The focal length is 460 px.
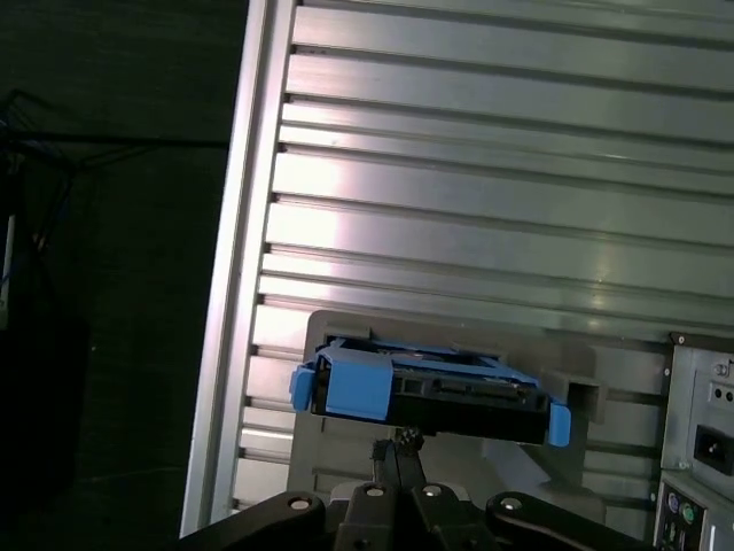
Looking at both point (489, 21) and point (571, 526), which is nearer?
point (571, 526)

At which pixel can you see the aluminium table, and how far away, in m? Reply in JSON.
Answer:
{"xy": [482, 172], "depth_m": 0.348}

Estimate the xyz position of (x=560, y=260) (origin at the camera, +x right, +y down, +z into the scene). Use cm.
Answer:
(14.7, -1.6, 34.4)

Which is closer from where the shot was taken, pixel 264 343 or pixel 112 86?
pixel 264 343

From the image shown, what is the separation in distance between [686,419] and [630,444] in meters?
0.042

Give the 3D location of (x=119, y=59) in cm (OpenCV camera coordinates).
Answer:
(-66.2, -59.2, 120.1)

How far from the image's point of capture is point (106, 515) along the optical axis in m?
1.131

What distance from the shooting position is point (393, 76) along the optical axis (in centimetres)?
35.1

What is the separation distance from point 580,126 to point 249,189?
26.1cm

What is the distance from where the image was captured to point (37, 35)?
3.974ft

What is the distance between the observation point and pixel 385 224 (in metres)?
0.348

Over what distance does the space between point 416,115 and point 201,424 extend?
289mm

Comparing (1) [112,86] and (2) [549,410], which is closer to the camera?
(2) [549,410]

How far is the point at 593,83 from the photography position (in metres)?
0.347

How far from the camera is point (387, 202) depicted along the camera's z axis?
1.145 ft

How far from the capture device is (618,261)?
1.126 ft

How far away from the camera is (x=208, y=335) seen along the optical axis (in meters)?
0.349

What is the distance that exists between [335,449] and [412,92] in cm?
27.6
